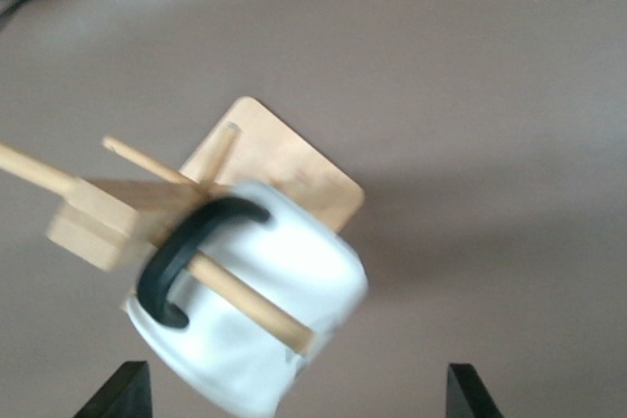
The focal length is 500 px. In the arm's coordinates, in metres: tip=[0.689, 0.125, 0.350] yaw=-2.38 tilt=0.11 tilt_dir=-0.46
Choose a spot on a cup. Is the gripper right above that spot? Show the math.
Cup: pixel (223, 358)
Where the gripper would land: (315, 336)
Offset right in the picture ≈ -0.039 m
Offset up in the picture ≈ -0.004 m
Picture right, in the arm's axes = (cos(yaw), sin(yaw)) = (cos(-2.38), sin(-2.38)) = (-0.724, -0.690)
Picture up, in the arm's axes = (-sin(yaw), cos(yaw)) = (0.690, -0.724)
Move = offset right · picture right + offset up · picture up = -0.039 · (-0.724, -0.690) + (-0.004) · (0.690, -0.724) = (0.025, 0.030) m
Goal = tip + move = (0.689, 0.125) + (0.025, 0.030) = (0.714, 0.155) m
Distance to move = √(0.025² + 0.030²) = 0.039 m
Lined up (within 0.02 m)? 0.039 ≥ 0.02, so no
